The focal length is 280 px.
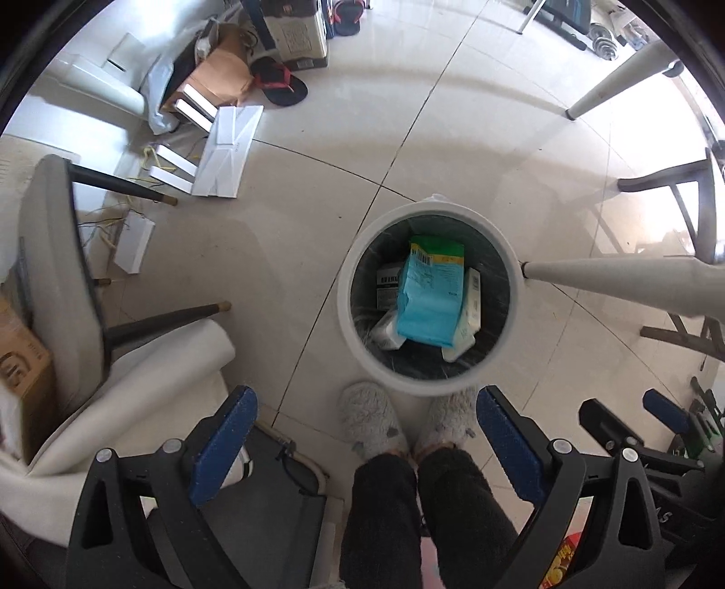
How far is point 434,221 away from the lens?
1.156 feet

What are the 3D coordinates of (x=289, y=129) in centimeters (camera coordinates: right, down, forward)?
(-18.2, -43.0, 55.4)

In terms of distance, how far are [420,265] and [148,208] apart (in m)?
0.751

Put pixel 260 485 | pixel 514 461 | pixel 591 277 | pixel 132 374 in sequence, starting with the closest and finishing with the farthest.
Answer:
pixel 514 461 < pixel 132 374 < pixel 591 277 < pixel 260 485

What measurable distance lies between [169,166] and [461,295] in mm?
656

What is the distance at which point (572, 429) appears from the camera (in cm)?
64.3

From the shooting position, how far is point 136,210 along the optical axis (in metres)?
0.569

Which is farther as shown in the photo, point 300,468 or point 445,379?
point 300,468

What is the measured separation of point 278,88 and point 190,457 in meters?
0.764

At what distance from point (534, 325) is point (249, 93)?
0.962 metres

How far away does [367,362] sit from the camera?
34.2 cm

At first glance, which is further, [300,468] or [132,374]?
[300,468]

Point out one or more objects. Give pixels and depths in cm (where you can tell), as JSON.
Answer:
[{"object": "chair", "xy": [59, 272]}, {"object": "round white trash bin", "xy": [358, 330], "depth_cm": 35.8}, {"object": "sandal", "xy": [278, 86], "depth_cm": 50.3}, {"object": "long cream box", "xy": [469, 312], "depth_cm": 35.5}, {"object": "white roll", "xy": [149, 371], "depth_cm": 32.7}]

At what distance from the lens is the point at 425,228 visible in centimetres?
37.9

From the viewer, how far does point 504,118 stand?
0.540 m

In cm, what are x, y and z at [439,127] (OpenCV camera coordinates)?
(17.8, -43.4, 55.0)

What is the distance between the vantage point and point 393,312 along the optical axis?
391 millimetres

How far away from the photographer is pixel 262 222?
0.582m
